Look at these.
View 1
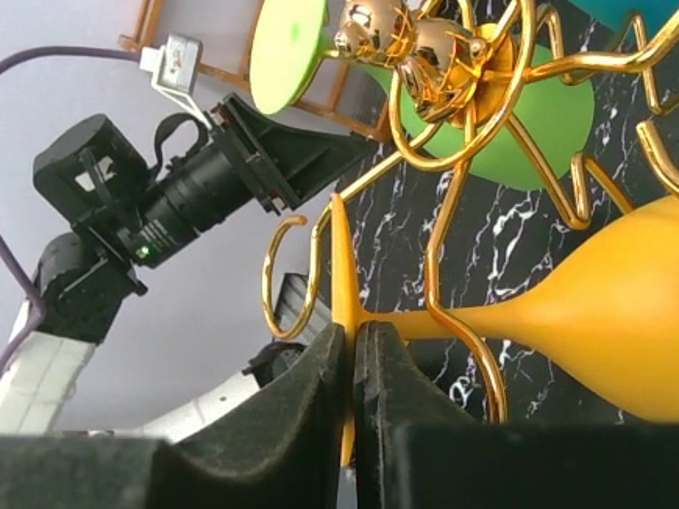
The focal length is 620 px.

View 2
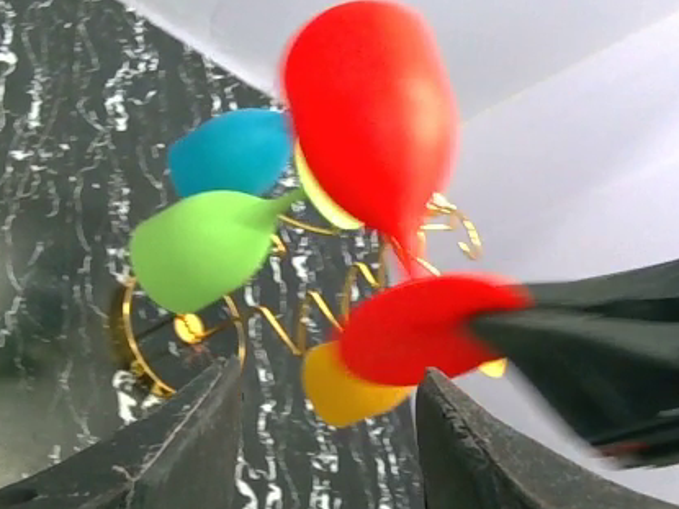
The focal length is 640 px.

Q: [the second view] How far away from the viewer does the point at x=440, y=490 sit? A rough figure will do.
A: 4 in.
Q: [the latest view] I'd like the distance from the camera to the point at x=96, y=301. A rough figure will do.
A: 24 in.
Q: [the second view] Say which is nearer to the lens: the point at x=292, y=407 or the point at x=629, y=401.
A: The point at x=629, y=401.
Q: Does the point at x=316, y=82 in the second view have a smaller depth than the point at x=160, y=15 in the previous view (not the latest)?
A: Yes.
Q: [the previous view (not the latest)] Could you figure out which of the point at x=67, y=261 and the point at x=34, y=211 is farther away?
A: The point at x=34, y=211.
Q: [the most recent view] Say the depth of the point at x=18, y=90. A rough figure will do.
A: 25 in.
